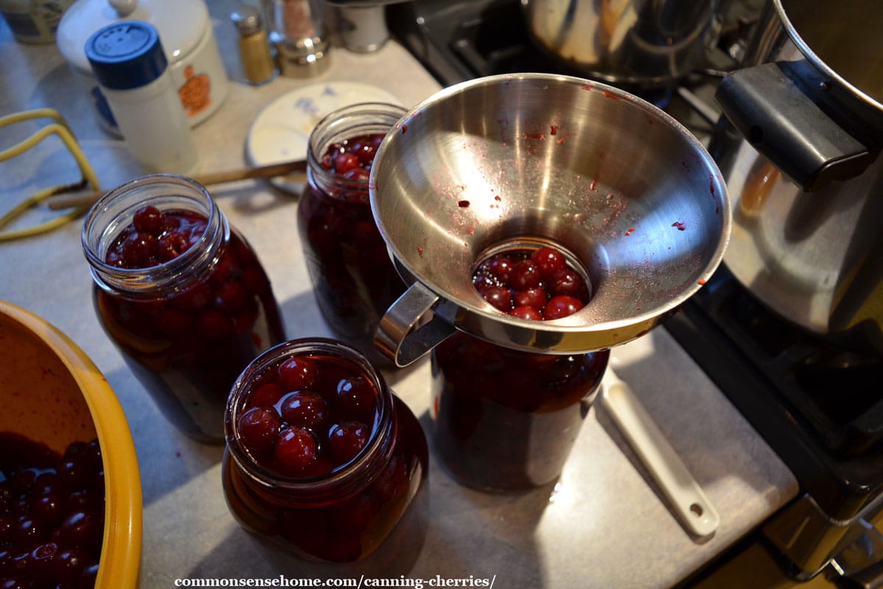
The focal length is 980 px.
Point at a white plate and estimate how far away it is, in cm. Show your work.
Position in the image: (300, 121)
Opposite edges: (249, 158), (367, 84)
Apparent span = sqrt((367 - 249)**2 + (158 - 84)**2) = 139 px
Actual span ~ 10.1 cm
Depth = focal length * actual span / apparent span = 980 * 10.1 / 139 = 71.2 cm
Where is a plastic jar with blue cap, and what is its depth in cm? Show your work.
Position in the image: (142, 94)
Opposite edges: (110, 26), (177, 172)
Apparent span = sqrt((177 - 110)**2 + (172 - 26)**2) = 161 px
Actual span ~ 10.1 cm
Depth = focal length * actual span / apparent span = 980 * 10.1 / 161 = 61.5 cm
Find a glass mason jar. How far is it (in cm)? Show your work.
Position in the image: (180, 296)
Opposite edges: (135, 180), (222, 442)
Apparent span = sqrt((222 - 135)**2 + (442 - 180)**2) = 276 px
Actual span ~ 14.3 cm
Depth = focal length * actual span / apparent span = 980 * 14.3 / 276 = 50.8 cm
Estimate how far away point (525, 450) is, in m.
0.514
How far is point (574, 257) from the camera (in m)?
0.500
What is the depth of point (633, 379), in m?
0.595
